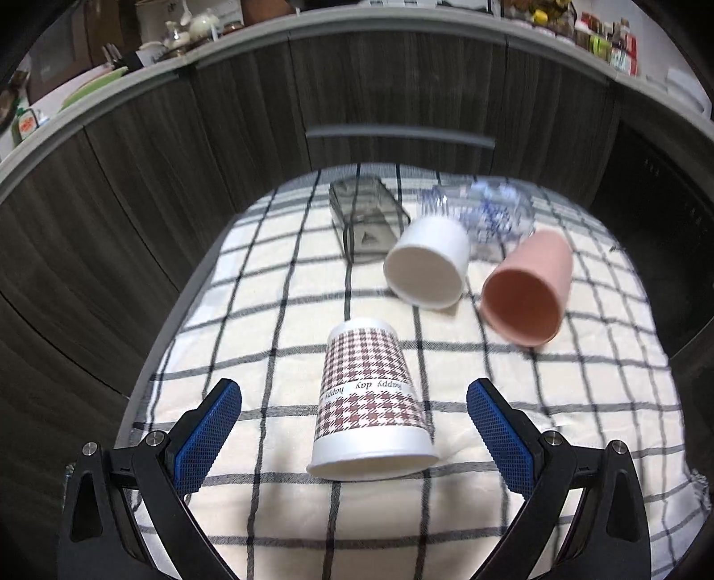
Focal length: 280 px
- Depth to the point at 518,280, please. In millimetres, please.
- around 195 mm
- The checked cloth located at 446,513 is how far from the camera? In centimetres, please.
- around 13 cm
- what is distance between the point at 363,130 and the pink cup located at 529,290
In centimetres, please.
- around 72 cm
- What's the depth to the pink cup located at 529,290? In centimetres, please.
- around 20 cm
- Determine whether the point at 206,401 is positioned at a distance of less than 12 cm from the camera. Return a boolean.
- true
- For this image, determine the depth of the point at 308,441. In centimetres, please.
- around 18 cm
